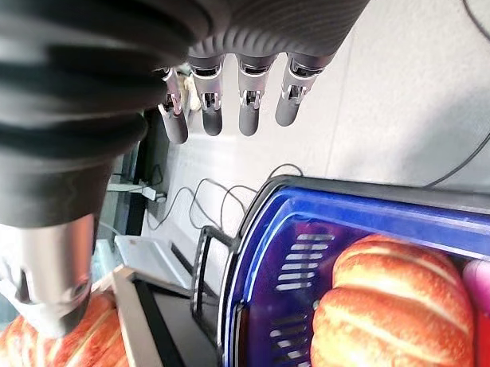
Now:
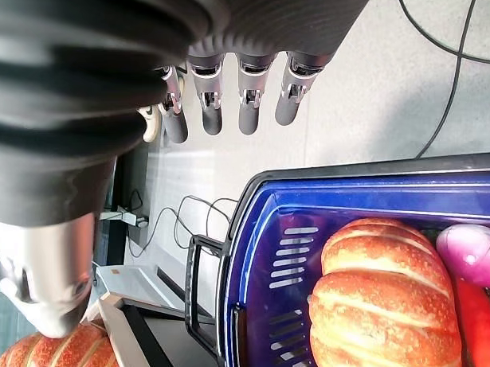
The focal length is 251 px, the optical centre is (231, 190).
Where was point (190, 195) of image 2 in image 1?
[207, 178]
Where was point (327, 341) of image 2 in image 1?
[329, 356]
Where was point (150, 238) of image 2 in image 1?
[167, 214]
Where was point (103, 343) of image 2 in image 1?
[111, 315]
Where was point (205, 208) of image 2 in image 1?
[221, 192]
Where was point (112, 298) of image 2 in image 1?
[125, 271]
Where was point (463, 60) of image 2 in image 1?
out of view
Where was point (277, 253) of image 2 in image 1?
[288, 257]
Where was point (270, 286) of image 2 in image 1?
[277, 287]
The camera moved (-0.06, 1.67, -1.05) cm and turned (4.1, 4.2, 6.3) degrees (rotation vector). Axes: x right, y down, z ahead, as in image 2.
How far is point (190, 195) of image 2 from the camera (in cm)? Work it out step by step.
In image 1: (207, 178)
Lens distortion: small
With the camera's turn undone = (207, 178) rotated by (-4.1, -4.2, -6.3) degrees = (188, 200)
Disparity in y = 200 - 195 = 5 px, too small to triangulate
Estimated depth ~ 100.8 cm
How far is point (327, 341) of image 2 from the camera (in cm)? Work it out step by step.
In image 1: (329, 356)
Lens distortion: small
With the camera's turn undone = (329, 356) rotated by (-4.1, -4.2, -6.3) degrees = (331, 366)
Disparity in y = 366 - 341 = 25 px
Pixels from centre = 366 - 190 = 176 px
Depth = (focal length * move down - pixels from centre * move ahead) / disparity = (251 * 1.67 - 176 * (-1.05)) / 25 = (419.17 - (-184.8)) / 25 = 603.97 / 25 = 24.2 cm
